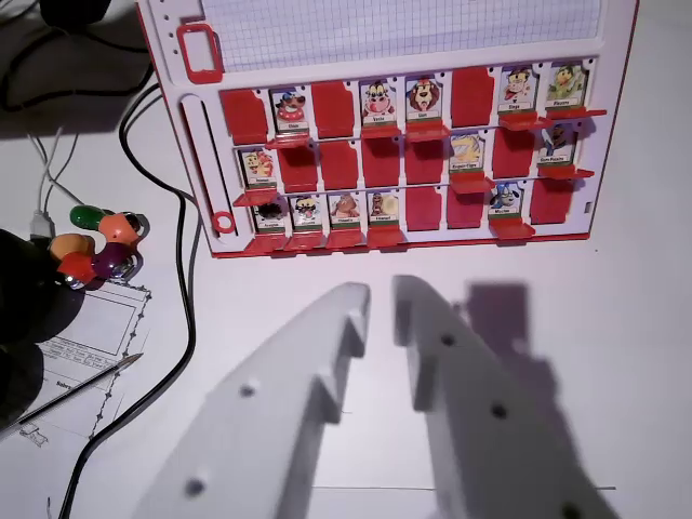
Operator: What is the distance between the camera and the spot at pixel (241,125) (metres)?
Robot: 0.268 metres
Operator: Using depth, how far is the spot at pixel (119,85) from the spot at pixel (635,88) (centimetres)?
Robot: 50.4 centimetres
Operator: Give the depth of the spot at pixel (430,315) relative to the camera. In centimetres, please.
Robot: 8.6 centimetres
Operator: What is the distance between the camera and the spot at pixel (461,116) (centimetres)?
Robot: 26.2 centimetres
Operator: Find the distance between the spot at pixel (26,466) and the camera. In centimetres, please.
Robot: 29.2 centimetres
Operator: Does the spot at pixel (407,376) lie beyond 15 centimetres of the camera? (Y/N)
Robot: Y
